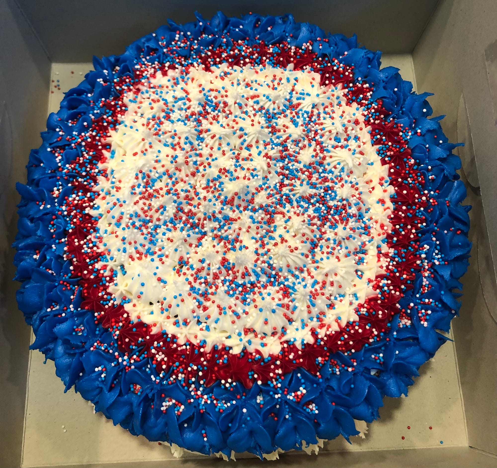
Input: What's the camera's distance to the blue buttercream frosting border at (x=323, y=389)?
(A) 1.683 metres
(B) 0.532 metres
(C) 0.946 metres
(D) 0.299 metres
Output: (D)
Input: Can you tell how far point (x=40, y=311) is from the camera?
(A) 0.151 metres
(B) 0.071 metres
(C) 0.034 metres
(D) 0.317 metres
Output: (D)
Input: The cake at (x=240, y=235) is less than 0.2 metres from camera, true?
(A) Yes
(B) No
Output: (B)
